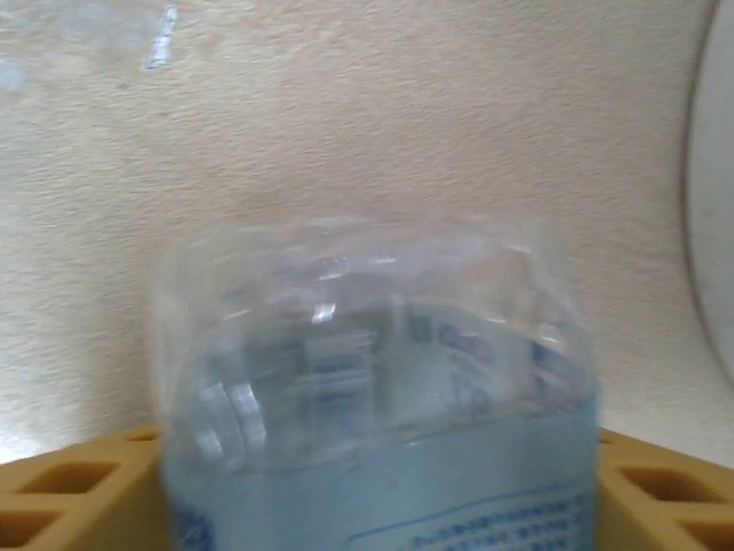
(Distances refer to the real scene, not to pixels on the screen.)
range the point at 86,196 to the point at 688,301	153 millimetres
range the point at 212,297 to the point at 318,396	37 millimetres
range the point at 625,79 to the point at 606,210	32 millimetres
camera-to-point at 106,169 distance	82 millimetres
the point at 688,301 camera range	129 millimetres
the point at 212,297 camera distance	89 millimetres
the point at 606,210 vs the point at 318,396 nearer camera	The point at 318,396
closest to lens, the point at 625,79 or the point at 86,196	The point at 86,196
